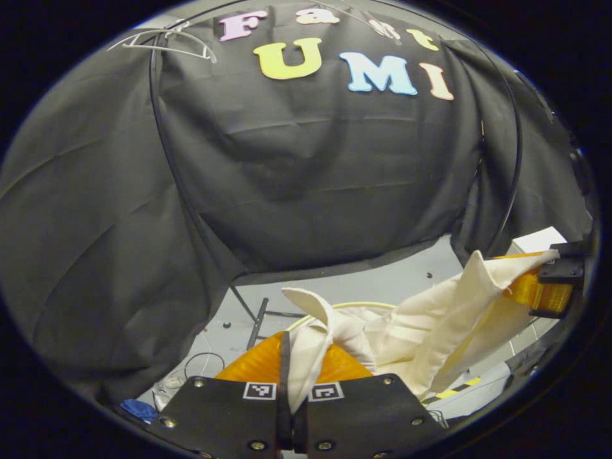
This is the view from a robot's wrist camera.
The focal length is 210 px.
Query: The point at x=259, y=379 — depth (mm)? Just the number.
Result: 73
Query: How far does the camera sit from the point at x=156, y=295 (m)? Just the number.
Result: 0.676
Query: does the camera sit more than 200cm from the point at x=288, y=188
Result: no
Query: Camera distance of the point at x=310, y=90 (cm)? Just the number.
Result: 63.6
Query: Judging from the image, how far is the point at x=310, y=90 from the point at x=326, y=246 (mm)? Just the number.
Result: 840
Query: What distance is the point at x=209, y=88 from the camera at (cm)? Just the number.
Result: 57.4
